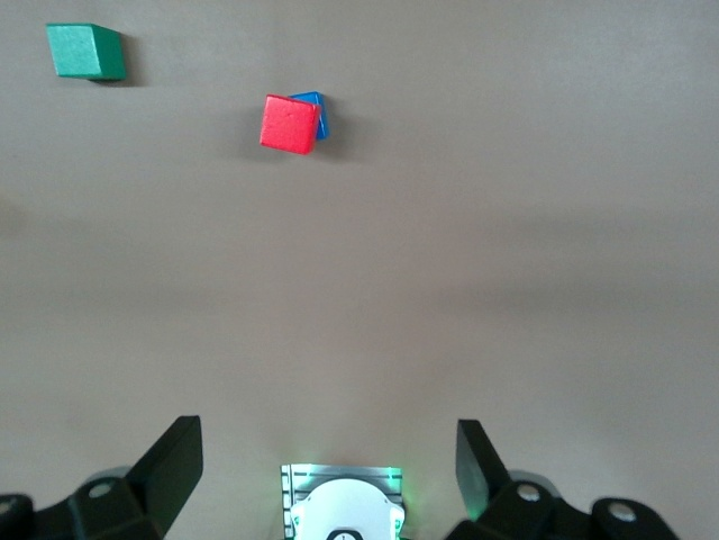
What would you say the width of the red block seen at (290, 120) is? (in m) Return JSON. Answer: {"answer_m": 0.053}
Distance of the green block seen at (85, 50) from the lens? (in m) Return JSON. Answer: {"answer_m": 0.442}
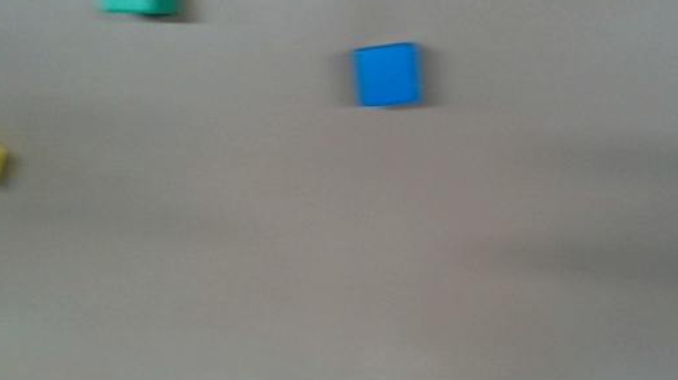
What would you say the width of the blue block seen at (386, 70) is? (in m) Return JSON. Answer: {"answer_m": 0.054}
Distance of the blue block seen at (386, 70) from the lens? (in m) Return JSON. Answer: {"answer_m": 0.436}
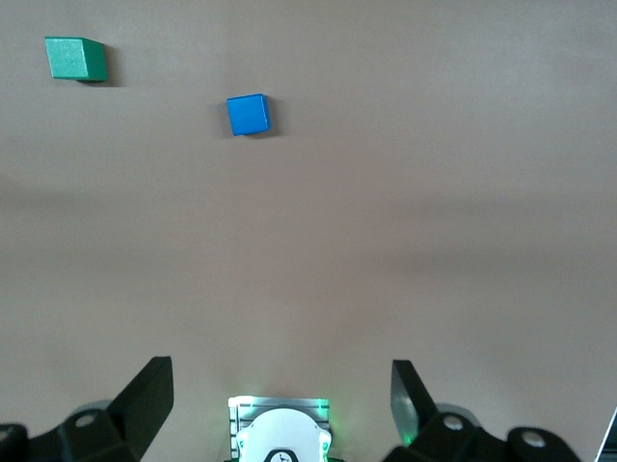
Distance of the green block seen at (75, 58) from the lens? (in m) Return JSON. Answer: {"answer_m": 0.475}
